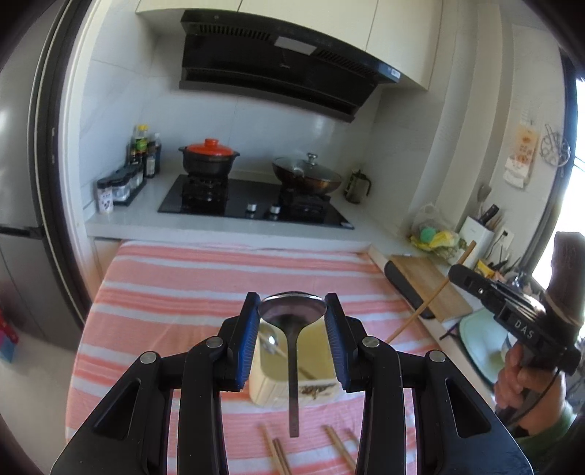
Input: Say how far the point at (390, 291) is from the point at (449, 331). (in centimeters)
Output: 25.0 cm.
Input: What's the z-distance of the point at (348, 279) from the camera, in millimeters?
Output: 691 mm.
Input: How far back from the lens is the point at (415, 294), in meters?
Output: 0.605 m.
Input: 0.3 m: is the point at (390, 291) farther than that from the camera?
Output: Yes.
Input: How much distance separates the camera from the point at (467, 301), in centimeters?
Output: 63.3 cm.
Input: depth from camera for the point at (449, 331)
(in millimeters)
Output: 474 mm.
